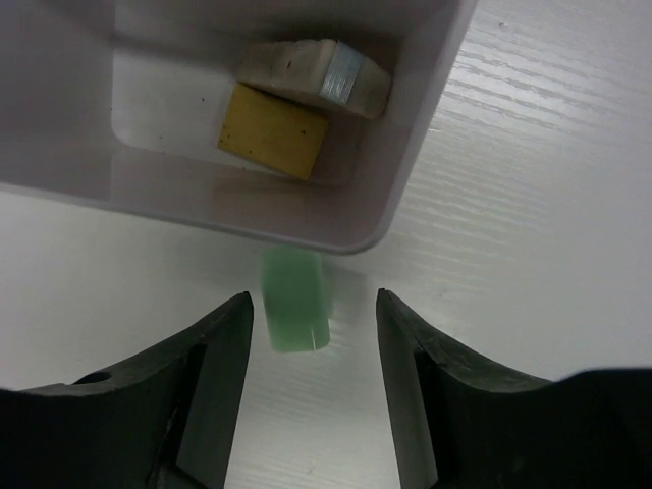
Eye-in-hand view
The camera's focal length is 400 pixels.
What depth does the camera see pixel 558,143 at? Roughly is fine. I'd say 15 cm.
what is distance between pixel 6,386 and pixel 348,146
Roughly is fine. Looks like 19 cm.
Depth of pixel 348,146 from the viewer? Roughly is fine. Its depth is about 15 cm.
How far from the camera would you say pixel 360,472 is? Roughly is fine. It's about 20 cm away.
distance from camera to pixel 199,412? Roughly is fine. Its depth is about 8 cm.
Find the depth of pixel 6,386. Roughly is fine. 18 cm.
